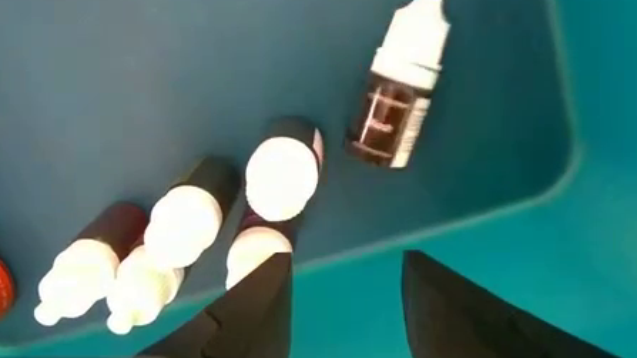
- Were this image turned on its side clockwise, would the white cap @ x=144, y=288 be shown below or above the small dark food coloring bottle @ x=382, y=133?
1. above
2. below
- 1. above
- Suppose each object is pasted where the other one was. Is the small dark food coloring bottle @ x=382, y=133 now to the right or left of the white cap @ x=144, y=288?
1. right
2. left
- 2. left
- If you spun the picture half a turn, which of the small dark food coloring bottle @ x=382, y=133 or the white cap @ x=144, y=288 would sit lower in the frame?
1. the white cap
2. the small dark food coloring bottle
- 2. the small dark food coloring bottle
- If the robot collected items in top-down order as shown in the photo, which of the small dark food coloring bottle @ x=382, y=133 or the white cap @ x=144, y=288 would be collected earlier?
1. the white cap
2. the small dark food coloring bottle
- 2. the small dark food coloring bottle
